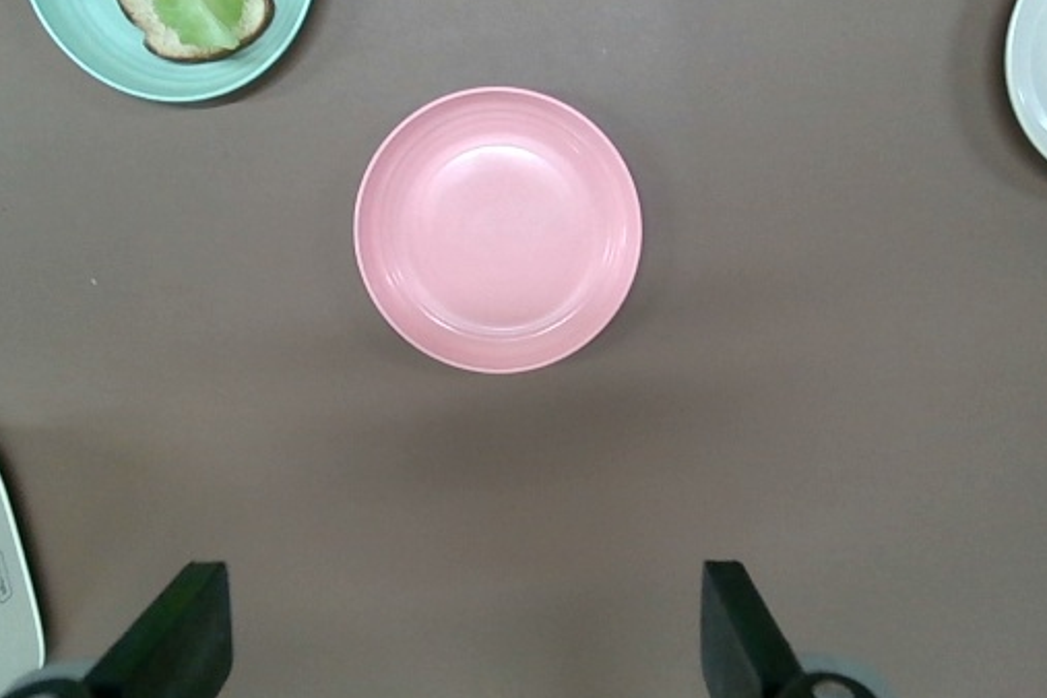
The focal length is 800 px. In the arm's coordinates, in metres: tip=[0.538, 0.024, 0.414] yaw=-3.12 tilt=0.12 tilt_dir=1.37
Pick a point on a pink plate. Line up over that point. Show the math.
Pink plate: at (498, 230)
Going straight down, the gripper lands at: (519, 247)
Offset right in the picture ≈ -0.014 m
Offset up in the picture ≈ 0.012 m
Picture right, in the arm's axes = (cos(yaw), sin(yaw)) = (cos(-3.12), sin(-3.12)) = (-1.000, -0.022)
Picture up, in the arm's axes = (-sin(yaw), cos(yaw)) = (0.022, -1.000)
Move = offset right × picture right + offset up × picture up = -0.014 × (-1.000, -0.022) + 0.012 × (0.022, -1.000) = (0.014, -0.012) m
New position = tip + move = (0.538, 0.024) + (0.014, -0.012) = (0.552, 0.012) m
Length of the move = √(0.014² + (-0.012)²) = 0.018 m
Lined up to begin with (within 0.02 m)? 0.018 < 0.02, so yes
